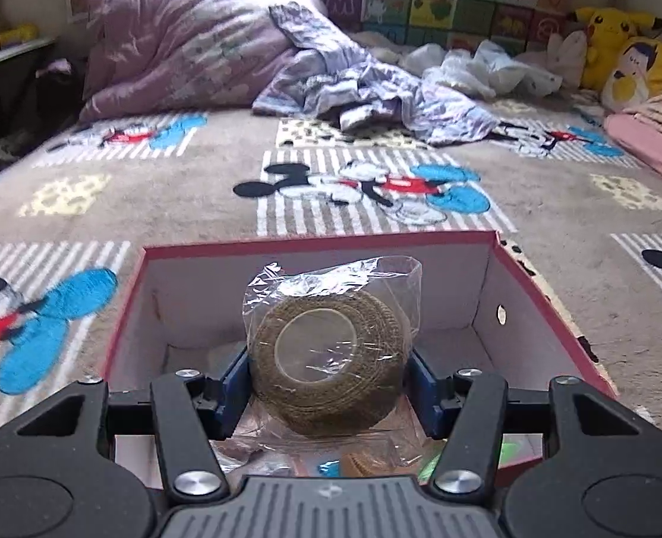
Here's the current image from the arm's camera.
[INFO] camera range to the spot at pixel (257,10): 1003 mm.
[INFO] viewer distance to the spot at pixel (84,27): 1292 mm.
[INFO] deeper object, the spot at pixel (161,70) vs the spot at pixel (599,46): The spot at pixel (599,46).
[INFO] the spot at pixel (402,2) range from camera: 1367 mm.
